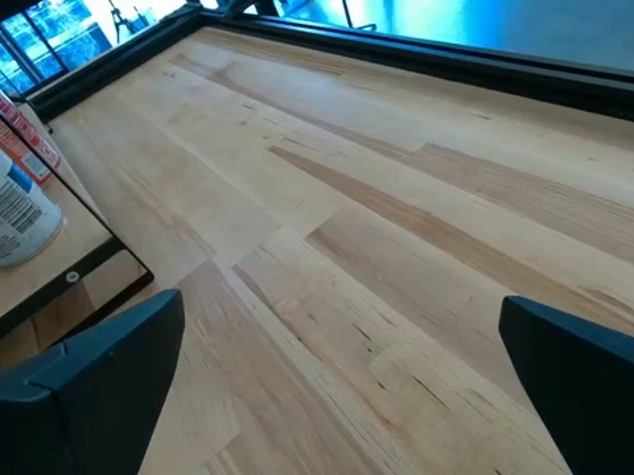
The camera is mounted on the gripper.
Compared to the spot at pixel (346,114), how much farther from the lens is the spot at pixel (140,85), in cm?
around 22.2 cm
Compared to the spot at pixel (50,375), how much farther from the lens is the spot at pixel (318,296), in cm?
around 18.4 cm
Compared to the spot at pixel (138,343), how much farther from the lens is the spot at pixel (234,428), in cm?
around 12.6 cm
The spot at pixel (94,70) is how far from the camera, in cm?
around 65.5 cm
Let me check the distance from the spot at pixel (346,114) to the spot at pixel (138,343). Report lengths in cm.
around 31.8 cm
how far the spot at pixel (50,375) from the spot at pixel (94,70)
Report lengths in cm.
around 72.2 cm
